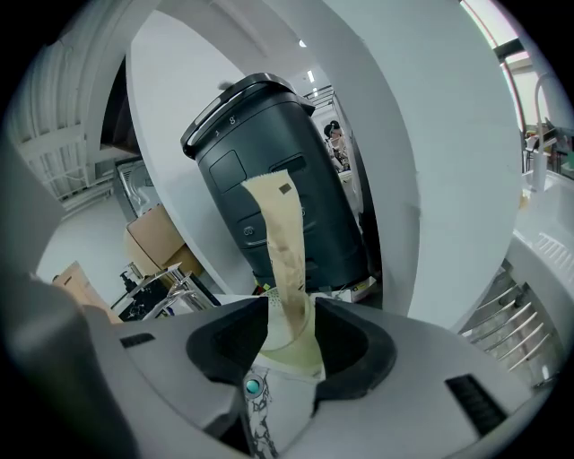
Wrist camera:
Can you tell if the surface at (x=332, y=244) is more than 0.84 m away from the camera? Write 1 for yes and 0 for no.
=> 0
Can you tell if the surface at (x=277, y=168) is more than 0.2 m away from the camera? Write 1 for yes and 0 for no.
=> 1
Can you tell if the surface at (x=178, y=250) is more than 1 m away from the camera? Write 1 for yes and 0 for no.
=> 0
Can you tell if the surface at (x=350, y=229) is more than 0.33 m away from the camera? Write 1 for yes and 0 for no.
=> 1
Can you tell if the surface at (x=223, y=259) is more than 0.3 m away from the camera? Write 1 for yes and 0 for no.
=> 1
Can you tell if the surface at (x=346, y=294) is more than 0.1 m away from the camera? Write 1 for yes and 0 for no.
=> 1
